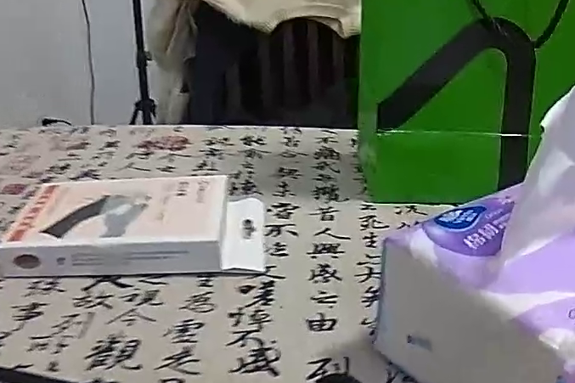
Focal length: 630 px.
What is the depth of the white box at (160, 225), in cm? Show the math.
True size ~ 15.5 cm
Endpoints: (10, 227), (264, 224)
Size in the image = sqrt((264 - 10)**2 + (227 - 224)**2) = 254 px
Distance from the camera = focal length * true size / size in the image = 630 * 15.5 / 254 = 38.4 cm
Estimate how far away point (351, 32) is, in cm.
113.9
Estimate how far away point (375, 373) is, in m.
0.265
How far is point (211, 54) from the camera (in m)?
1.211
